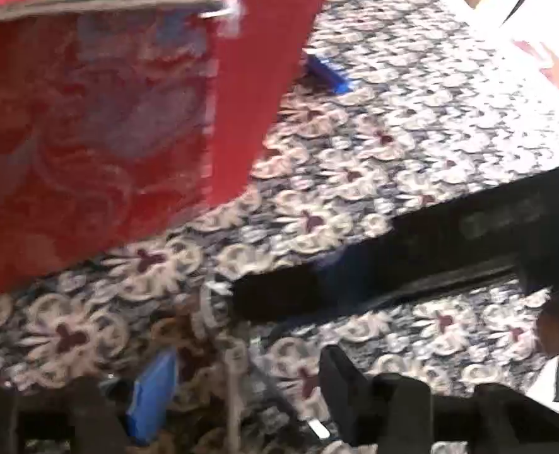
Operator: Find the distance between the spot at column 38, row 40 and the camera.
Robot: Around 9.5 centimetres.
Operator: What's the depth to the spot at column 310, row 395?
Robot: Looks like 18.7 centimetres.
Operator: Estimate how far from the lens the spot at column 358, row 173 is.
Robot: 27.6 centimetres or so.
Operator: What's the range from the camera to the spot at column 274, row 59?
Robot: It's 16.3 centimetres away.
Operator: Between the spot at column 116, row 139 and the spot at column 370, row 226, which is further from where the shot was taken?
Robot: The spot at column 370, row 226 lies farther out.
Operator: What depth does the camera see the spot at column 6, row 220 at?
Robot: Depth: 13.6 centimetres.
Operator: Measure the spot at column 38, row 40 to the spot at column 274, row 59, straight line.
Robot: The distance is about 8.9 centimetres.
